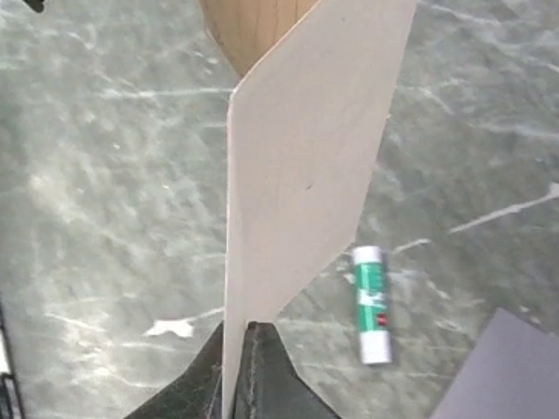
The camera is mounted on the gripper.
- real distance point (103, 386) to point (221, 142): 8.0 inches
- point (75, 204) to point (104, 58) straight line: 4.9 inches
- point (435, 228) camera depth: 19.0 inches
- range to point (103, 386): 18.5 inches
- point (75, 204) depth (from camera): 20.3 inches
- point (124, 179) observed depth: 20.3 inches
